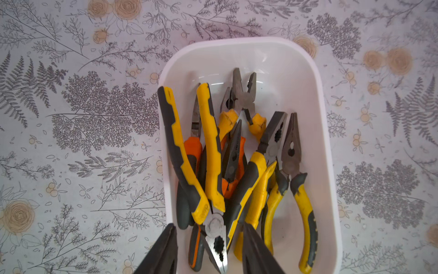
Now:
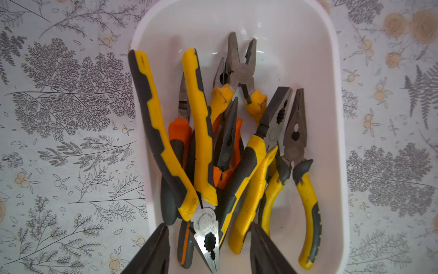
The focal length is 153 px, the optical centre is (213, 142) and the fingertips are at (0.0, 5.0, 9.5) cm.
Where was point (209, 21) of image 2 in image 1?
[219, 61]
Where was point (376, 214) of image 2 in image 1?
[371, 226]
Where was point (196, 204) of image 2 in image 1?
[208, 209]
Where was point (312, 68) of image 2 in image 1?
[302, 97]
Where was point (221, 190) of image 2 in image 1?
[228, 200]
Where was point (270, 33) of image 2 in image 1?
[268, 69]
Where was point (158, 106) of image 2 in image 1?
[179, 128]
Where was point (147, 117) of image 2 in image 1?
[171, 137]
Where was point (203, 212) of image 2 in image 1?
[213, 216]
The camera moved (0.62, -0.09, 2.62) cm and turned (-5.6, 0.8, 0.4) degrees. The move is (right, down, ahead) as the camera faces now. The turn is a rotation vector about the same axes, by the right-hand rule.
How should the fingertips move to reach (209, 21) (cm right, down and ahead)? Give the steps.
In image 1: (219, 61)
Lens distortion: small
Corrected for the turn = (219, 61) rotated by (5.6, -0.8, -0.4) degrees = (217, 41)
Shift in y = 41 - 21 = 20 px
Pixels from centre = 41 - 142 = -101 px
Depth = (focal length × move down - pixels from centre × move ahead) / shift = (153 × (-0.09) - (-101) × 2.62) / 20 = (-13.77 - (-264.62)) / 20 = 250.85 / 20 = 12.5 cm
Right of the camera ≈ -0.3 cm
Down from the camera ≈ -9.2 cm
Offset = (right, down, depth) - fingertips = (-0.3, -9.2, 12.5) - (0.0, 5.0, 9.5) = (-0.3, -14.2, 3.0) cm
Would closing now pinch that exact spot? no
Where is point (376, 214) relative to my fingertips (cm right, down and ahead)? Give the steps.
In image 1: (371, 226)
Lens distortion: small
Corrected for the turn = (371, 226) rotated by (5.6, -0.8, -0.4) degrees = (360, 205)
Shift in x = 360 - 376 = -16 px
Pixels from centre = 360 - 213 = 147 px
Depth = (focal length × move right - pixels from centre × move ahead) / shift = (153 × 0.62 - 147 × 2.62) / (-16) = (94.86 - 385.14) / (-16) = -290.28 / (-16) = 18.1 cm
Right of the camera ≈ 19.3 cm
Down from the camera ≈ 8.0 cm
Offset = (right, down, depth) - fingertips = (19.3, 8.0, 18.1) - (0.0, 5.0, 9.5) = (19.3, 3.0, 8.6) cm
Would closing now pinch that exact spot? no
